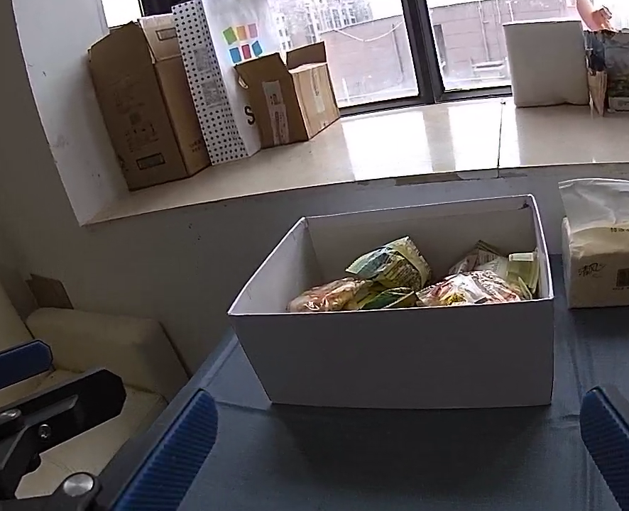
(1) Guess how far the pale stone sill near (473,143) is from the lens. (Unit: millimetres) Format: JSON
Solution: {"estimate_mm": 638}
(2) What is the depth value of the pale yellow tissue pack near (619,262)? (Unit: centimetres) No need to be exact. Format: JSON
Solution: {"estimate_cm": 38}
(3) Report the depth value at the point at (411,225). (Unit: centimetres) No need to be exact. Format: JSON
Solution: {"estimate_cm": 51}
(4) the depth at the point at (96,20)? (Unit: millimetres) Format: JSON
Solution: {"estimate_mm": 935}
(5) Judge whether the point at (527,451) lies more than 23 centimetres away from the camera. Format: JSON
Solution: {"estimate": true}
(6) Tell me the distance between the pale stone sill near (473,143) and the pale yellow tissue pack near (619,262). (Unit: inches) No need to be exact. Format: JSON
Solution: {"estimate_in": 13}
